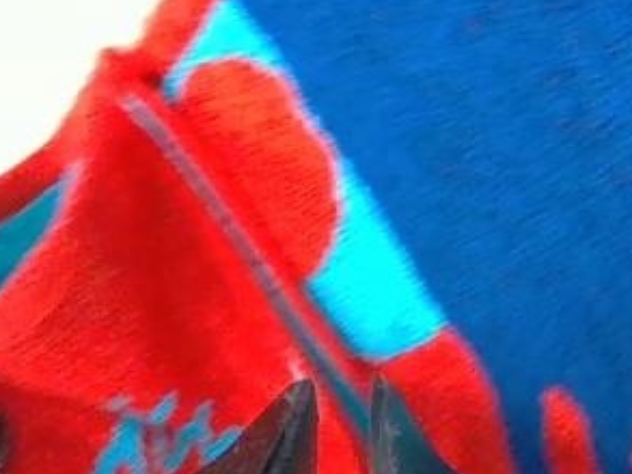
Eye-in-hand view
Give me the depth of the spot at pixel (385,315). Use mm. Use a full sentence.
From the lens, the spot at pixel (385,315) is about 145 millimeters away.
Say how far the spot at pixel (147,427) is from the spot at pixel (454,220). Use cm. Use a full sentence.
The real-world distance between the spot at pixel (147,427) and the spot at pixel (454,220) is approximately 8.8 centimeters.
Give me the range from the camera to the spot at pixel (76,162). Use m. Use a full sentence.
The distance between the lens and the spot at pixel (76,162) is 0.171 meters.
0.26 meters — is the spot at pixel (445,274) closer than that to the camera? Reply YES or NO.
YES
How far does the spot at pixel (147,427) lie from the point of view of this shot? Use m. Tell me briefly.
The spot at pixel (147,427) sits 0.180 meters from the camera.
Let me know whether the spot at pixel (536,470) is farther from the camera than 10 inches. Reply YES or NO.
NO
